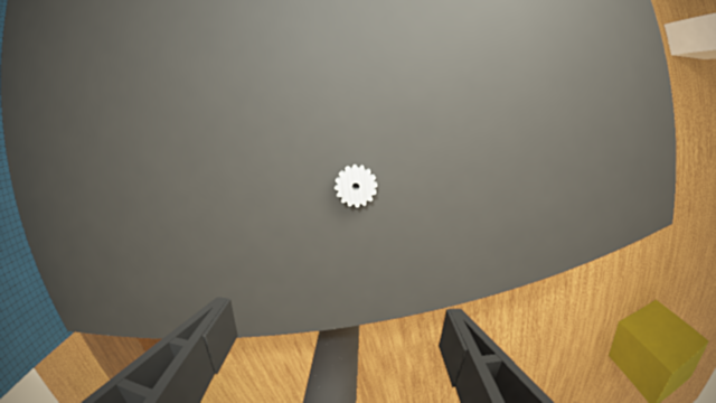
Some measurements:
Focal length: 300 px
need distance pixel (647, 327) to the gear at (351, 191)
~1.913 m.
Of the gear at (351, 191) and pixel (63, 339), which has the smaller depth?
The gear at (351, 191).
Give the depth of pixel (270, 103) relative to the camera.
~0.255 m.
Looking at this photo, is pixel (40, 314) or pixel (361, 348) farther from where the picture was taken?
Pixel (361, 348).
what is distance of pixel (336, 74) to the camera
~0.248 m.
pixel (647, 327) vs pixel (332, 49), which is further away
Pixel (647, 327).
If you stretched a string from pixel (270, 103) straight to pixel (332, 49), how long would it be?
~0.075 m.
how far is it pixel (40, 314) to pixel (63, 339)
~0.072 m.
